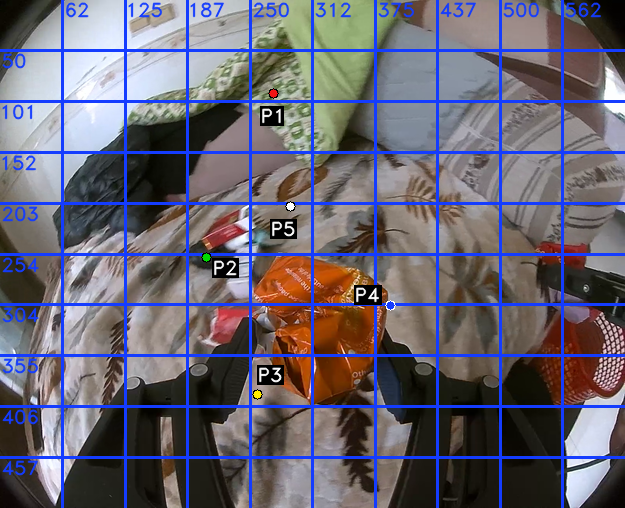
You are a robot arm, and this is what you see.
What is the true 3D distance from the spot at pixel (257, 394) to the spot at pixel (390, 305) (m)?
Approximately 0.181 m
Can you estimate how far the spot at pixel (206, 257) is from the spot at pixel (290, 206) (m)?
Approximately 0.198 m
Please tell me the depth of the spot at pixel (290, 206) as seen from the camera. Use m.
Approximately 0.476 m
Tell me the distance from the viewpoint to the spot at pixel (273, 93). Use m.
Approximately 0.535 m
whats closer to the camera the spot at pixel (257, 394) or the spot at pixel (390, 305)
The spot at pixel (257, 394)
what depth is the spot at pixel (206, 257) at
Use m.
Approximately 0.361 m
